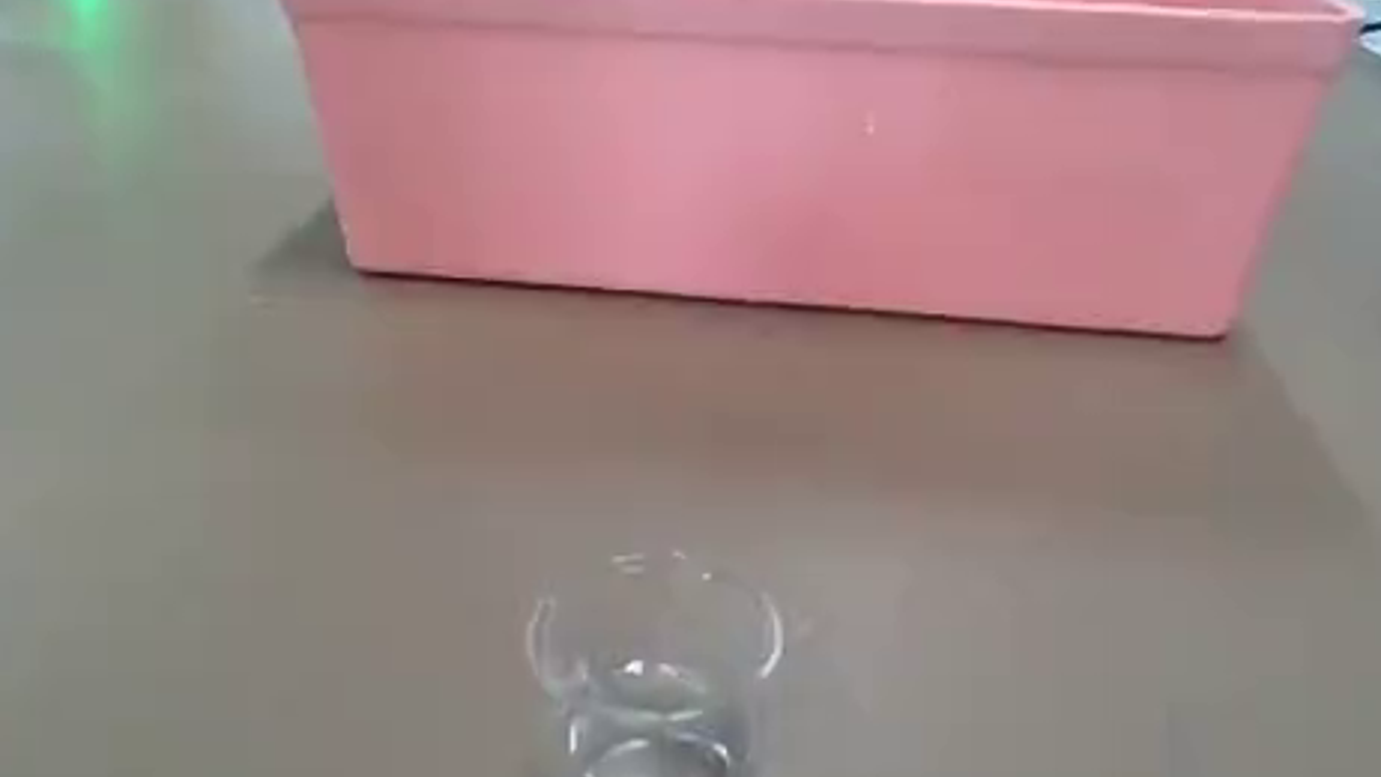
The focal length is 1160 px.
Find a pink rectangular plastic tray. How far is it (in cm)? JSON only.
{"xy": [856, 103], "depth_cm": 34.1}
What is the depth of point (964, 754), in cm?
21.9
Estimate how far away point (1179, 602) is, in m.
0.260
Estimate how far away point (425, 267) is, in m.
0.396
